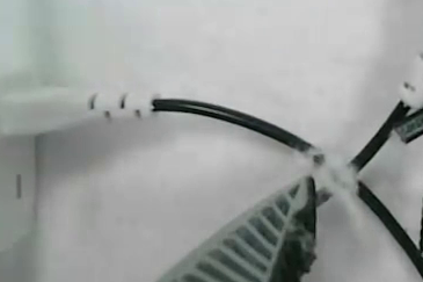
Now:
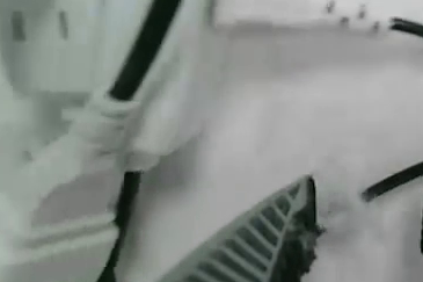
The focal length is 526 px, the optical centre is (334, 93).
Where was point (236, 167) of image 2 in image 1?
[70, 257]
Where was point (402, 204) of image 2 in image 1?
hidden
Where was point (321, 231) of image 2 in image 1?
out of view
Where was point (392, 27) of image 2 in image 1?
[154, 109]
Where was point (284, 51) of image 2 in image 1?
[85, 144]
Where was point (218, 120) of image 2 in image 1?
[44, 218]
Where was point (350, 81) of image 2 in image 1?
[148, 159]
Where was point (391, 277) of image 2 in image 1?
out of view
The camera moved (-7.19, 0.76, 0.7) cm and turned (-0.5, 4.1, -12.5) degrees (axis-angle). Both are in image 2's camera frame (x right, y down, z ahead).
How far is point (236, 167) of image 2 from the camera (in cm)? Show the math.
Match in image 1: (70, 257)
Lens distortion: small
With the camera's turn undone = (70, 257) rotated by (0.5, -4.1, 12.5) degrees = (-9, 191)
Parallax in x = -9 - 236 = -245 px
Pixels from centre = -9 - 334 = -343 px
Depth = (focal length * move right - pixels from centre * move ahead) / parallax = (526 * (-7.19) - (-343) * 0.7) / (-245) = (-3781.94 - (-240.1)) / (-245) = -3541.84 / (-245) = 14.5 cm
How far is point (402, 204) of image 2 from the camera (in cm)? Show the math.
Match in image 1: hidden, so can't triangulate
Estimated depth: about 14.2 cm
